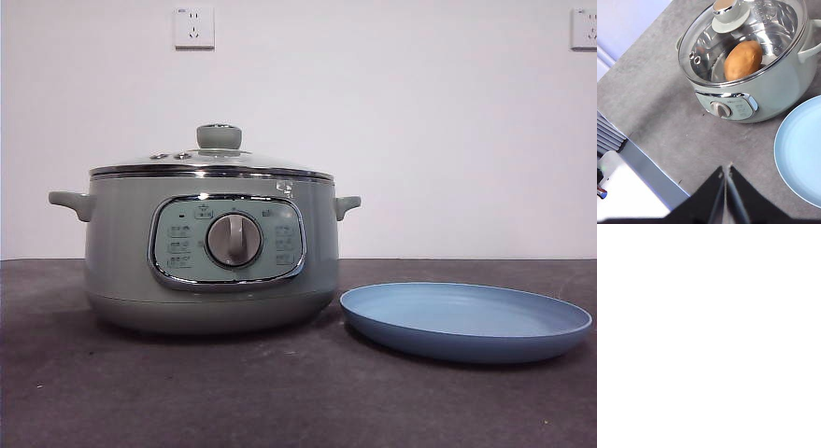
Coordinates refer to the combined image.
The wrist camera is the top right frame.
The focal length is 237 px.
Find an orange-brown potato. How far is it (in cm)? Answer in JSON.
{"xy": [743, 60], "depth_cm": 43.6}
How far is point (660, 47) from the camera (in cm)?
76.7
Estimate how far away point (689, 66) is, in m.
0.45
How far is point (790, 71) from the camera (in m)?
0.38
